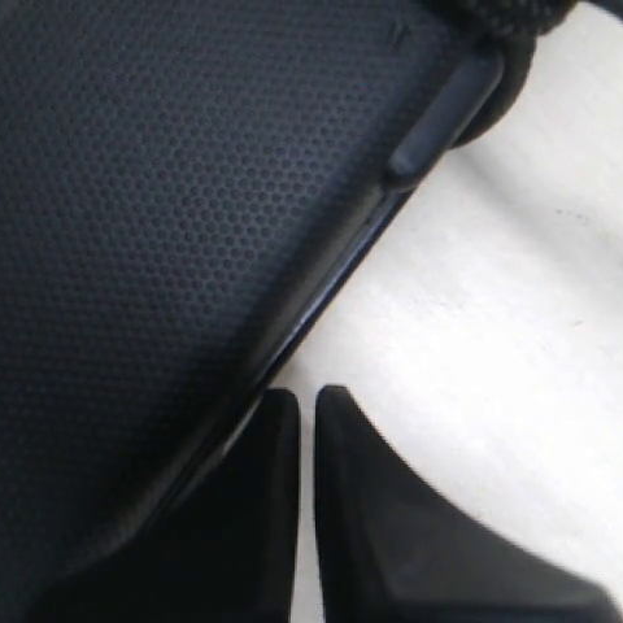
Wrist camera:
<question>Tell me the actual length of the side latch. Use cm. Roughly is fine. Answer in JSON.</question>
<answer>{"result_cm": 3}</answer>
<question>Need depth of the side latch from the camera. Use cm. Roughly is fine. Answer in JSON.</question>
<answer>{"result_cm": 11}</answer>
